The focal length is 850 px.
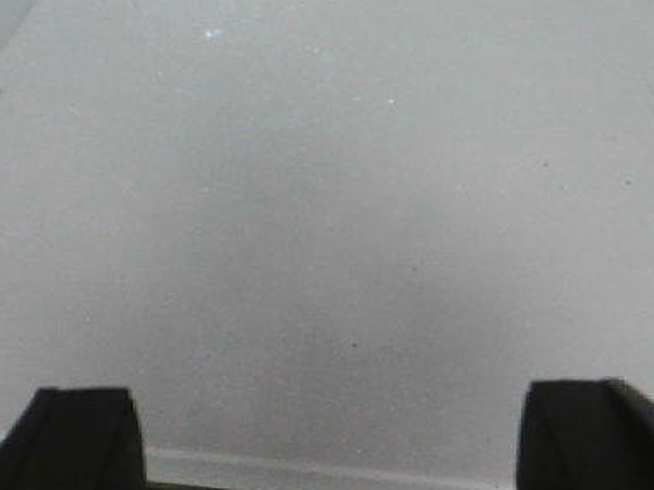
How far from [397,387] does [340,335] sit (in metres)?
0.024

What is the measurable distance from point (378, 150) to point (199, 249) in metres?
0.068

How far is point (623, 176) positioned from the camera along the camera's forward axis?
273 mm

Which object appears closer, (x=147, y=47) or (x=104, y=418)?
(x=104, y=418)

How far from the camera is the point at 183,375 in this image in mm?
273

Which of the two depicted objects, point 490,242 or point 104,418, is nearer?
point 104,418

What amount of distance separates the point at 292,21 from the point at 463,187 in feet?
0.271

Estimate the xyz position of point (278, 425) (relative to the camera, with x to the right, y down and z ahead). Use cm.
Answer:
(-1.5, 5.6, 26.8)

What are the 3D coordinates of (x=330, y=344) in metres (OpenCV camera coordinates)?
(0.001, 0.032, 0.271)

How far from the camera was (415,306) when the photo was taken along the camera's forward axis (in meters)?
0.271

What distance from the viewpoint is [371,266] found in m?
0.275

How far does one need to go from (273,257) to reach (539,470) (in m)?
0.181

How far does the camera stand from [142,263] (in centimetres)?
28.1

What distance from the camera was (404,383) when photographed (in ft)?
0.877

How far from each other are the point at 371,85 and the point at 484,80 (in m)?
0.037

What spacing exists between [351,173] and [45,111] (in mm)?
109

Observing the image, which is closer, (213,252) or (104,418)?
(104,418)

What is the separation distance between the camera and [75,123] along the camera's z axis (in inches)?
11.47

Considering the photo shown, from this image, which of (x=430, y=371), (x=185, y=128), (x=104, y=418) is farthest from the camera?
(x=185, y=128)

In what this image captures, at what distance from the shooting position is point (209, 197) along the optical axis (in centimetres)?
28.3

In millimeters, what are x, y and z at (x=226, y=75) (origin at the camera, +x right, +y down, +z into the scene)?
(-34, -59, 290)

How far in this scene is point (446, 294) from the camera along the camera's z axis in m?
0.271

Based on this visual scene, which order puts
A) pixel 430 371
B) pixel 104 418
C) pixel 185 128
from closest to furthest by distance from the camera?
pixel 104 418 < pixel 430 371 < pixel 185 128
